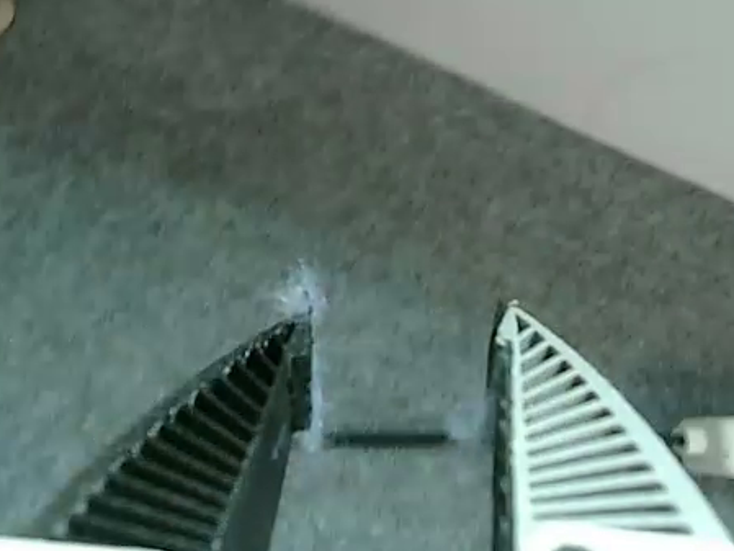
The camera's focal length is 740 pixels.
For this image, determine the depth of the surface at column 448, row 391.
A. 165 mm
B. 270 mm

B. 270 mm

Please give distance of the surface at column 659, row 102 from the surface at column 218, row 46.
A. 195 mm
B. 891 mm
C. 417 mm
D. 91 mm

A. 195 mm

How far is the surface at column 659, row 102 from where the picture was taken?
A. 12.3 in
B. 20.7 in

A. 12.3 in

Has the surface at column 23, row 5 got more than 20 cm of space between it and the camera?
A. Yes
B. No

A. Yes

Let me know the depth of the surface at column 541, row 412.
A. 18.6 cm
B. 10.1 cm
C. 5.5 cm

B. 10.1 cm

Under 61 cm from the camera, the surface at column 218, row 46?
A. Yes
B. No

A. Yes

